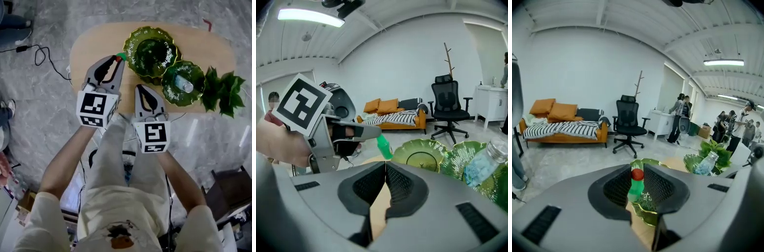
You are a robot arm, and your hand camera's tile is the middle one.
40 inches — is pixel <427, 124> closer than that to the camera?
no

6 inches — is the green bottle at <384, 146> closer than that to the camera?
no

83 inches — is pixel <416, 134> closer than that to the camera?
yes

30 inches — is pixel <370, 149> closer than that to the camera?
no

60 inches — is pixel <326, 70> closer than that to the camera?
no

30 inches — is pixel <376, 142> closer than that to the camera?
no

